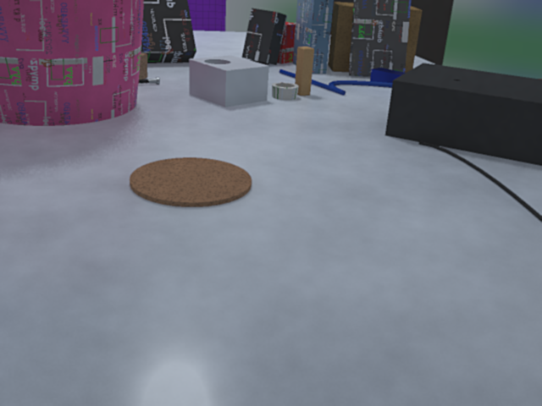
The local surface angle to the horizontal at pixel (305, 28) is 90°.
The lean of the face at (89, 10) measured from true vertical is 4°.
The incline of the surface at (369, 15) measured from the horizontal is 76°.
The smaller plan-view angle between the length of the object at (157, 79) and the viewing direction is 66°.
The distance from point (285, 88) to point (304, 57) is 5 centimetres.
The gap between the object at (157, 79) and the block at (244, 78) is 6 centimetres.
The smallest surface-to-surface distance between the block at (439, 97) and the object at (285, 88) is 14 centimetres.
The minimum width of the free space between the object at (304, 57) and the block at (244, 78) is 5 centimetres.
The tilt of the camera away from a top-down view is 66°.
